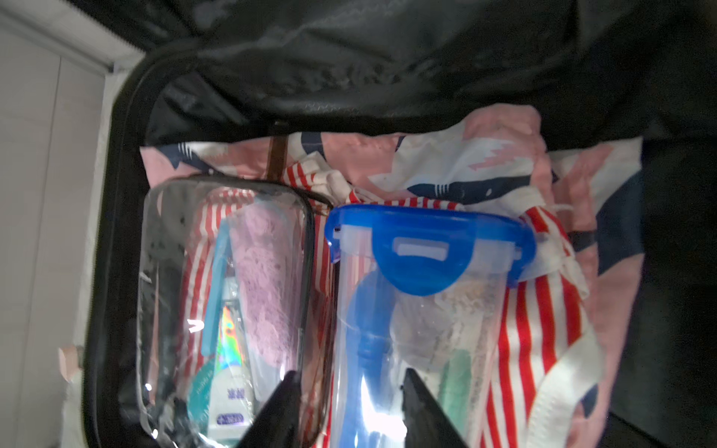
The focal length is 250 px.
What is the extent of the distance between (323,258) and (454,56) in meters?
0.137

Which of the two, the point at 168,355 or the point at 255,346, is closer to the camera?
the point at 255,346

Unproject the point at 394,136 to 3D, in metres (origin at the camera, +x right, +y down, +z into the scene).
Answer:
(0.033, -0.067, 0.172)

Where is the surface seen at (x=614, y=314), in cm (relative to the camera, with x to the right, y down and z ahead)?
(11.3, 2.9, 10.5)

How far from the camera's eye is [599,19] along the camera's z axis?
11.5 centimetres

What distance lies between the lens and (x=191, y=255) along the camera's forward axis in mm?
191

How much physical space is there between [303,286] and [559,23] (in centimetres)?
18.1

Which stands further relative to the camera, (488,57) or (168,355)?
(168,355)

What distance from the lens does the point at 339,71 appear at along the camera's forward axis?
173 mm

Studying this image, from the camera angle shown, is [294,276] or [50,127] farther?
[50,127]

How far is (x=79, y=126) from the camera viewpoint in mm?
506

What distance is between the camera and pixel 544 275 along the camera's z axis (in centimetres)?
10.7

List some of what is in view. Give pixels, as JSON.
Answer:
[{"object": "clear blue-topped bag", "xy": [426, 249]}]

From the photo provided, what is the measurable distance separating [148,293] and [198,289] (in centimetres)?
3.8

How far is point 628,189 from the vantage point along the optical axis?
0.368 ft

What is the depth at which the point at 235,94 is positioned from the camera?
219 millimetres

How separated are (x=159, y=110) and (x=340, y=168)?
17.5 centimetres

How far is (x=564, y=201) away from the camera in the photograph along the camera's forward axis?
12.3 centimetres
